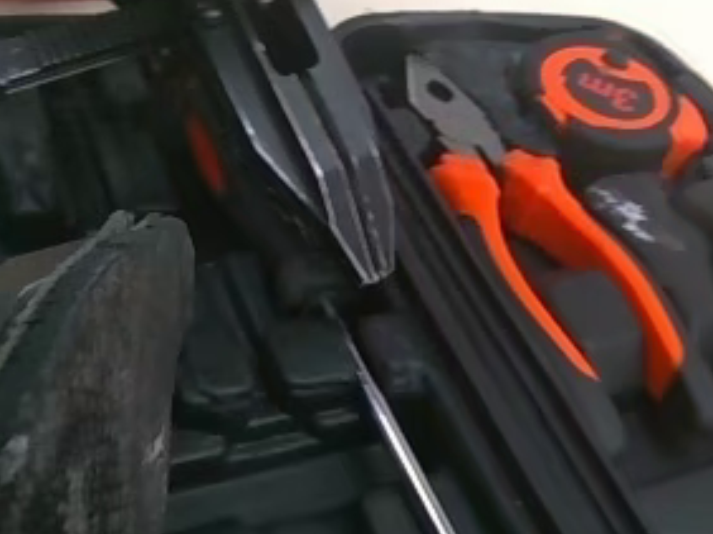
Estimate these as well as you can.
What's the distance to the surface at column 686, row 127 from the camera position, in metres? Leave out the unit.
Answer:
0.322
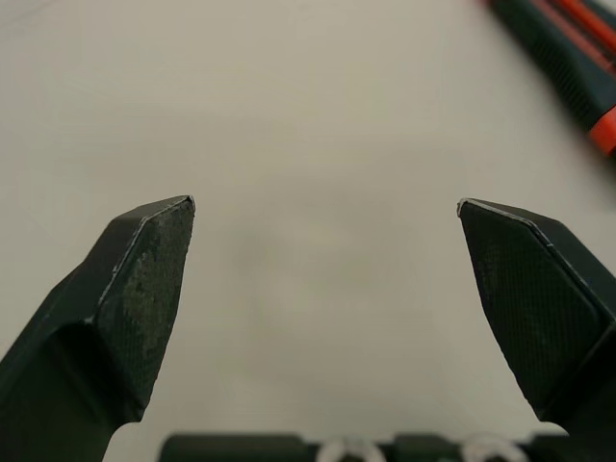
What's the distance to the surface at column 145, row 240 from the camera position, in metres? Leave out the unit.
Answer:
0.067
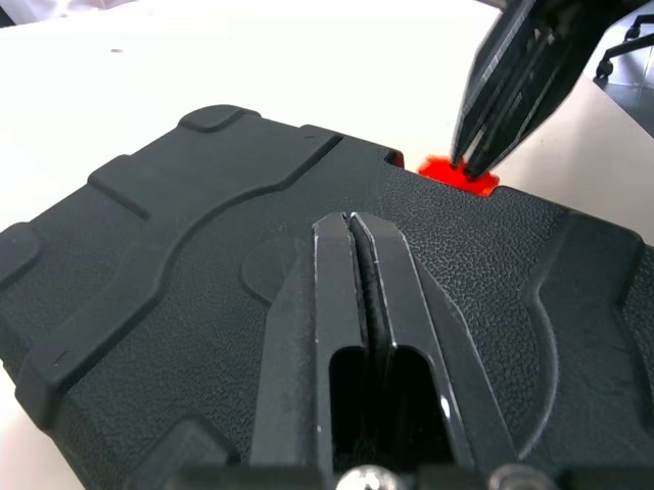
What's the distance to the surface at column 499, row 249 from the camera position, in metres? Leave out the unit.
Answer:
0.113
